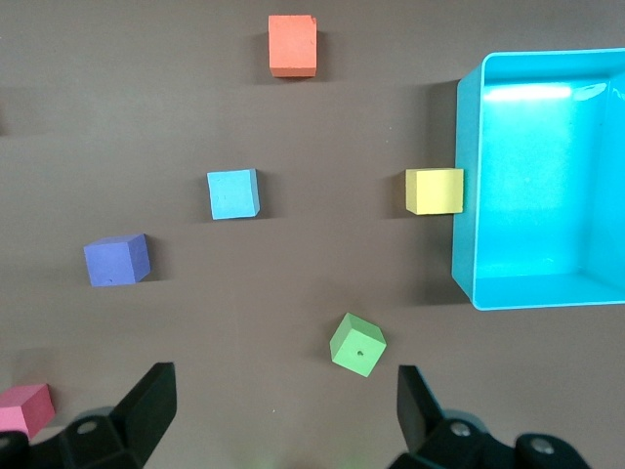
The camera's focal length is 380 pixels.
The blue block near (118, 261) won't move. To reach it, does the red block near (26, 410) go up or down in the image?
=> Up
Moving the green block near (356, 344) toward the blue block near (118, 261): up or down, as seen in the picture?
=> Up
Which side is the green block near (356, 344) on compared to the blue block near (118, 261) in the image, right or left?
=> Right
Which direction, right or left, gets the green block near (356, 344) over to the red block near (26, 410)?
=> Left
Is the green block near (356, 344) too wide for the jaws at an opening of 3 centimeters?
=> Yep
